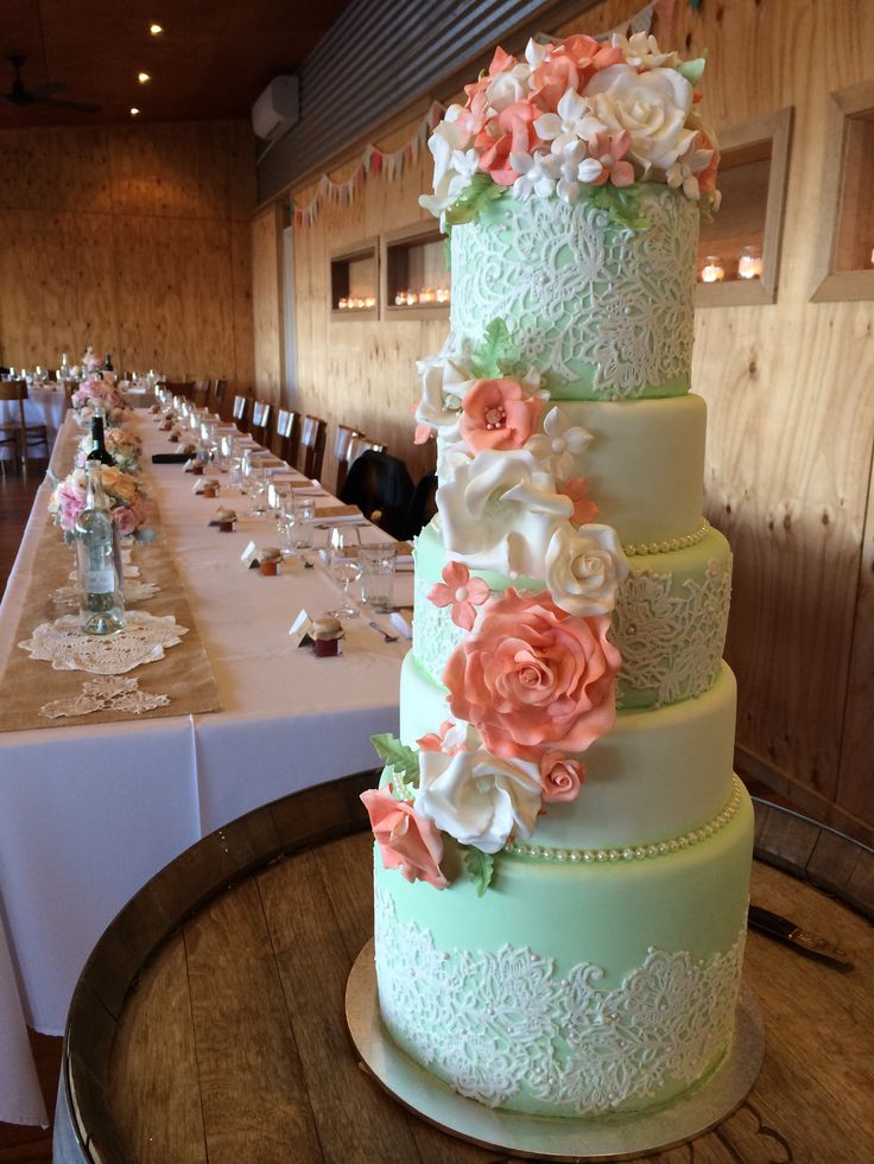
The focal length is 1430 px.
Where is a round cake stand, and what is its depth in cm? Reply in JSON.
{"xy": [542, 1126], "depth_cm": 108.0}
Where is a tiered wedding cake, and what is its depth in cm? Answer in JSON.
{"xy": [564, 617], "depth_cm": 98.7}
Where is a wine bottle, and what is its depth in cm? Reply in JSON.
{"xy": [97, 563], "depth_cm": 208.0}
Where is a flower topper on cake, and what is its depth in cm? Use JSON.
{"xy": [576, 129], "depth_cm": 97.6}
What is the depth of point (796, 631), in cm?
273.8
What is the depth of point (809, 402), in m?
2.62
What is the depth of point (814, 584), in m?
2.66
